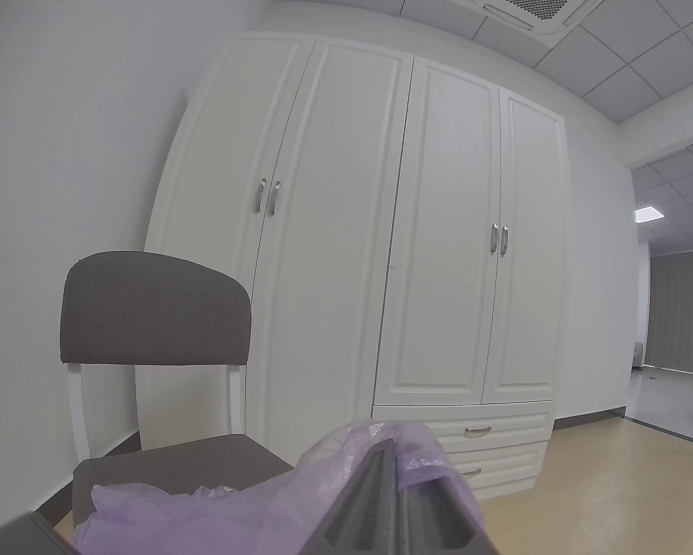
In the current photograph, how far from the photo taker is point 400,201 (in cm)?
85.7

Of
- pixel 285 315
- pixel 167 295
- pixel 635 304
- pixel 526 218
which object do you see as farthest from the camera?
pixel 635 304

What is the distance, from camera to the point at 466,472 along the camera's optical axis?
75.1 cm

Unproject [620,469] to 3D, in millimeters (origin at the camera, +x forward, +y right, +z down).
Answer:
(730, 1434, 1012)

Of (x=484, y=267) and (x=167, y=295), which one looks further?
(x=484, y=267)

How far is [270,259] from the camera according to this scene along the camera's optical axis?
0.81m

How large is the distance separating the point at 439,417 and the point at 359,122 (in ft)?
3.44

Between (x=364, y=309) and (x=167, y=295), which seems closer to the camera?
(x=167, y=295)

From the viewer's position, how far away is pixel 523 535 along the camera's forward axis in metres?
0.53

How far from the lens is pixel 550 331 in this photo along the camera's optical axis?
0.85 metres

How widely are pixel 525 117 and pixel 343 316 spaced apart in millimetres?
1154

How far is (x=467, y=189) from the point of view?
0.88 meters

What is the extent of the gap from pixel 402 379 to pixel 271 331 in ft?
1.42

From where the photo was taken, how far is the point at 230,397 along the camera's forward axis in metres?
0.57

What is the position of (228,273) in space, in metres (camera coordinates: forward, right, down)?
(0.802, -0.359, -0.016)

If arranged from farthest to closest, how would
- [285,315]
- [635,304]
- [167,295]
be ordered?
[635,304], [285,315], [167,295]

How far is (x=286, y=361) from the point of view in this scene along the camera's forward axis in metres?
0.79

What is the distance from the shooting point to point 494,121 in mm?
920

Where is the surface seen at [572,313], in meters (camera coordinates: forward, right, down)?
(1.432, 1.549, 0.219)

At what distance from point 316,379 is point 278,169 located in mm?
663

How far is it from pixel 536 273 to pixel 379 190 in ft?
2.20

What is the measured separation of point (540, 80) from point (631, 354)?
8.342 ft

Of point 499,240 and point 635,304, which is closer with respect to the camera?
point 499,240
